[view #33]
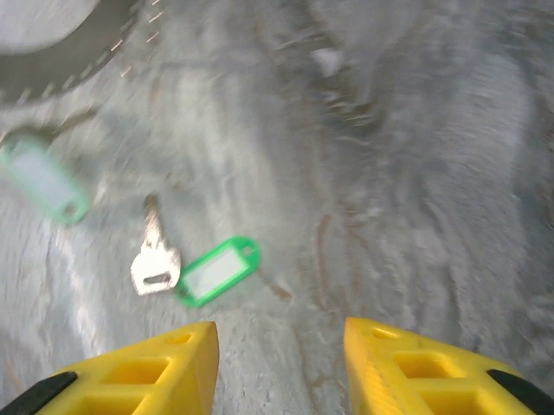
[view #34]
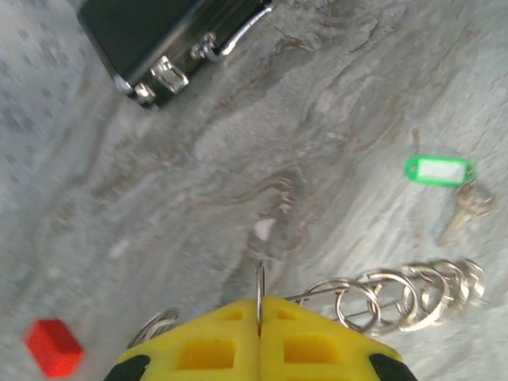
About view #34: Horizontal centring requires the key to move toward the left.
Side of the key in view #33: left.
